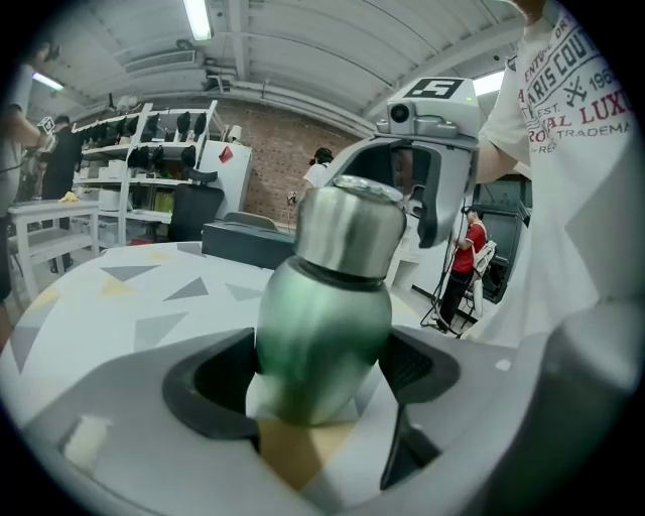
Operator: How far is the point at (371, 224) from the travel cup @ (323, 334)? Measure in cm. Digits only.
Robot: 6.0
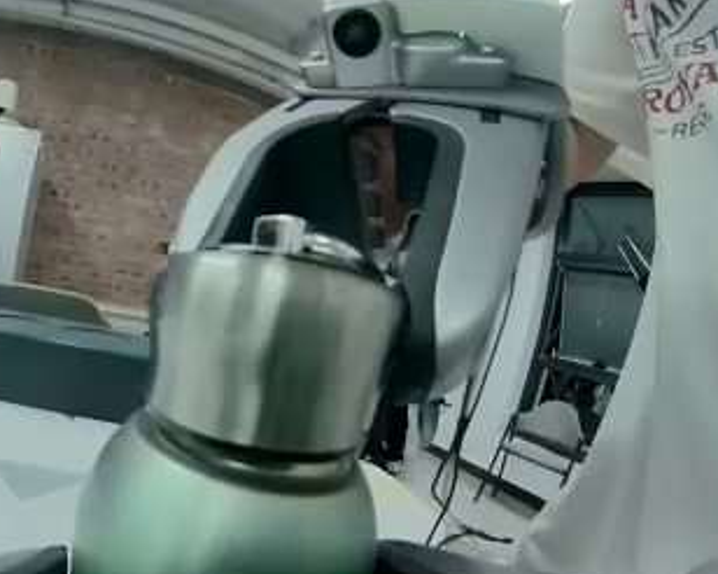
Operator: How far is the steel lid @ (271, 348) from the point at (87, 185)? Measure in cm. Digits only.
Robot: 244.4
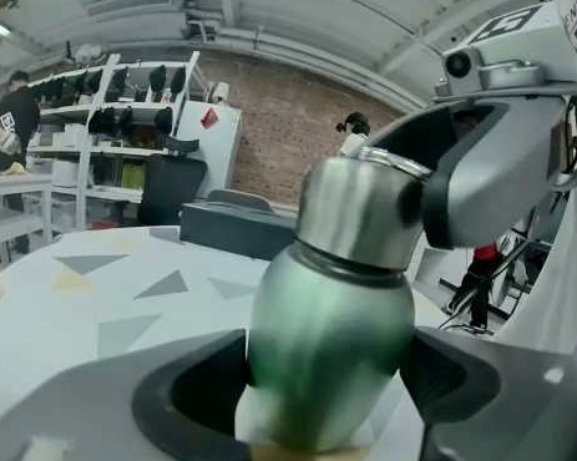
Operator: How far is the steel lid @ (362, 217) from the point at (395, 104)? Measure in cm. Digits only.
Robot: 317.2
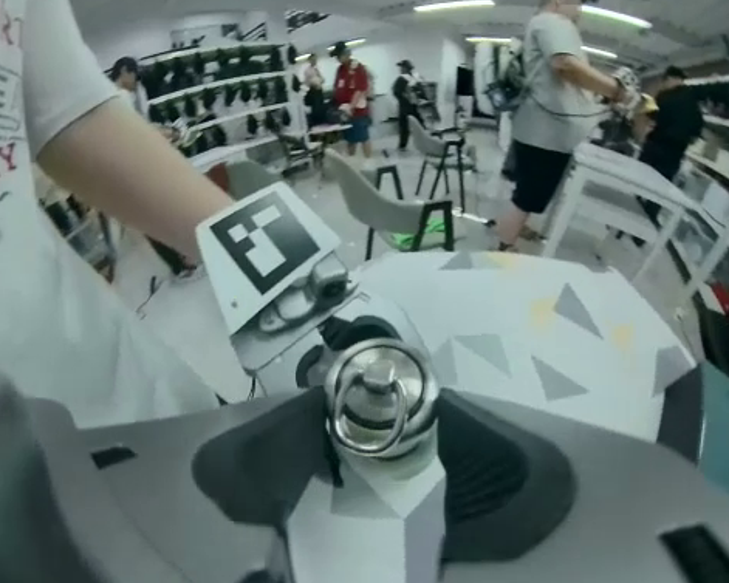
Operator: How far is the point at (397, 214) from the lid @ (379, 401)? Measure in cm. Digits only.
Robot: 69.9
